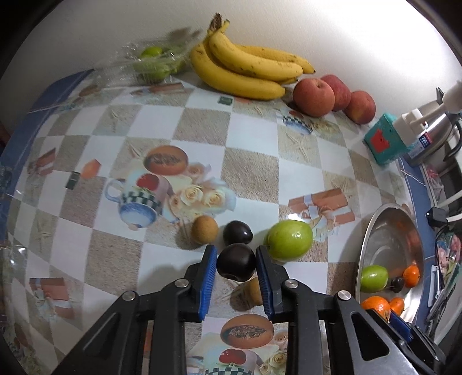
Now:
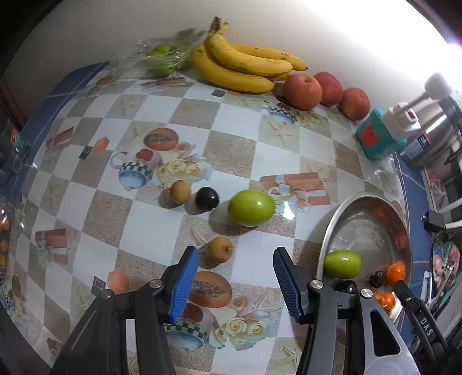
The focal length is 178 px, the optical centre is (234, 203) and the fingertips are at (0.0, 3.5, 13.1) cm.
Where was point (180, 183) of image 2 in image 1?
[205, 219]
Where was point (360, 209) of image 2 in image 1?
[382, 221]
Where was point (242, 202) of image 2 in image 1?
[283, 236]
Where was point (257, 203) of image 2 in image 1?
[296, 234]
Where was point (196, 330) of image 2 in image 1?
[240, 371]
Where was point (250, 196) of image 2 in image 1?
[288, 227]
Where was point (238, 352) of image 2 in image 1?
out of view
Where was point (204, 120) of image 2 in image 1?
[215, 134]
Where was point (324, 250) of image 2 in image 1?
[360, 272]
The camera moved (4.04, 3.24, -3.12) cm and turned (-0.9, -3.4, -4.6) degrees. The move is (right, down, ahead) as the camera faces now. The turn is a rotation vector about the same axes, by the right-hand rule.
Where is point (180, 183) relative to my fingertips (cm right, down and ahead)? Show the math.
In image 1: (205, 219)
Lens distortion: small
Without the rotation = (205, 219) rotated by (0.9, 3.4, 4.6) degrees = (215, 214)
Parallax in x = 215 - 180 = 35 px
Pixels from centre = 215 - 234 = -19 px
Depth = (focal length × move right - pixels from centre × move ahead) / parallax = (178 × 4.04 - (-19) × (-3.12)) / 35 = (719.12 - 59.28) / 35 = 659.84 / 35 = 18.9 cm
Right of the camera ≈ -5.9 cm
Down from the camera ≈ -2.2 cm
Offset = (right, down, depth) - fingertips = (-5.9, -2.2, 18.9) - (0.0, 3.5, 13.1) = (-5.9, -5.7, 5.8) cm
Would closing now pinch that exact spot? no
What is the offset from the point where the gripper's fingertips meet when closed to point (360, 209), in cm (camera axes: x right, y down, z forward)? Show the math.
In image 1: (382, 221)
Lens distortion: too large to triangulate
Depth by eye ≈ 21.5 cm
Right of the camera ≈ 18.8 cm
Down from the camera ≈ 0.9 cm
Offset = (right, down, depth) - fingertips = (18.8, 0.9, 21.5) - (0.0, 3.5, 13.1) = (18.8, -2.6, 8.4) cm
Would closing now pinch that exact spot? no
